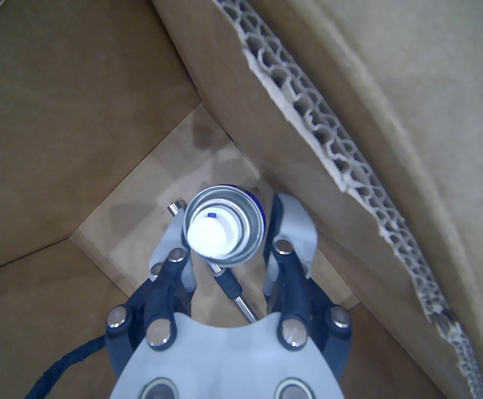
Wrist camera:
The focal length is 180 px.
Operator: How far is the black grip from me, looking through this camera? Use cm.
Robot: 19.1
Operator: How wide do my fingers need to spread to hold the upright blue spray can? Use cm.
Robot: 4.5
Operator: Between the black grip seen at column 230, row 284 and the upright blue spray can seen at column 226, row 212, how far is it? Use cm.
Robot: 12.7
